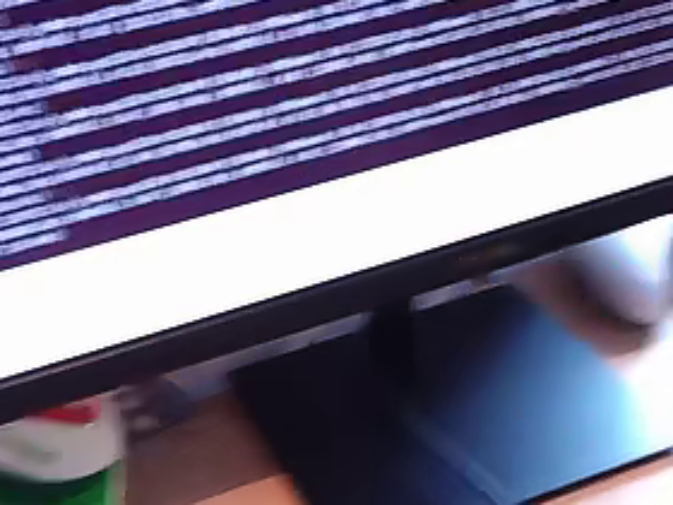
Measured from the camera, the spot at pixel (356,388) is 59 cm away.
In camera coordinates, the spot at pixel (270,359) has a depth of 63 cm.
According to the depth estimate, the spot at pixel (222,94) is 42 cm from the camera.
